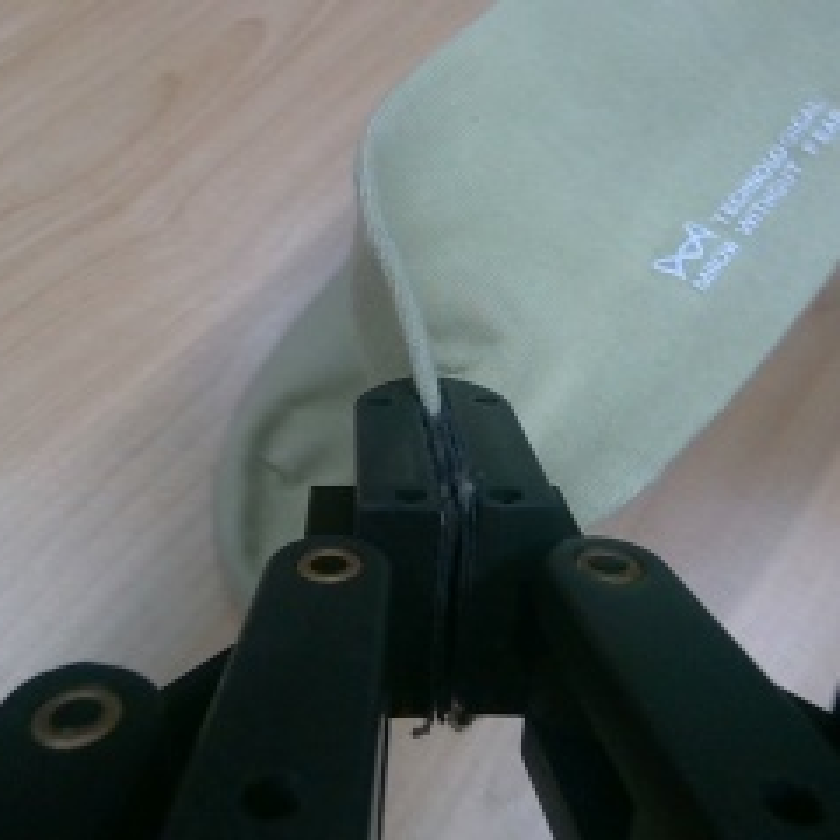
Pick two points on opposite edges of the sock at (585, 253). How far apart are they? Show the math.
Real size: about 6.7 cm
Endpoints: (391, 95), (743, 382)
Apparent size = sqrt((743 - 391)^2 + (382 - 95)^2) = 454 px
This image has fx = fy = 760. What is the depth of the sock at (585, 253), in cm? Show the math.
Distance from the camera = focal length * real size / apparent size = 760 * 6.7 / 454 = 11.2 cm
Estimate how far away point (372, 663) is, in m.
0.062
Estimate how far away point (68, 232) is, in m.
0.241
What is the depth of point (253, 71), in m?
0.277
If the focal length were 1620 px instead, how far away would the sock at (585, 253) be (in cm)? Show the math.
Distance from the camera = focal length * real size / apparent size = 1620 * 6.7 / 454 = 23.9 cm
